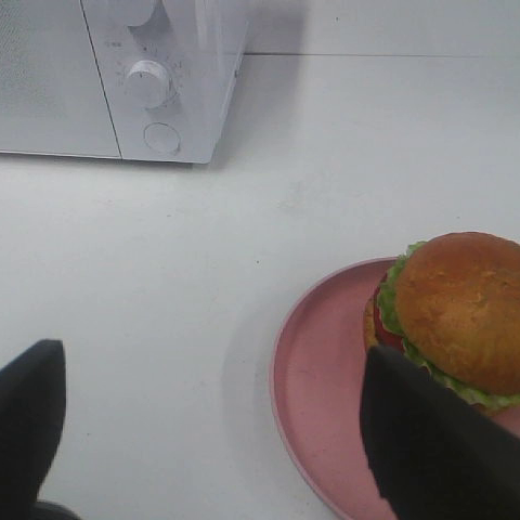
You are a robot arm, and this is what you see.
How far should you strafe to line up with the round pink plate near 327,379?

From here, 80 mm right.

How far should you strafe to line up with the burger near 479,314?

From here, 145 mm right.

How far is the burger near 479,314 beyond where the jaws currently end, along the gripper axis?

Close to 160 mm.

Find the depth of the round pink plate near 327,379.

Maybe 378 mm.

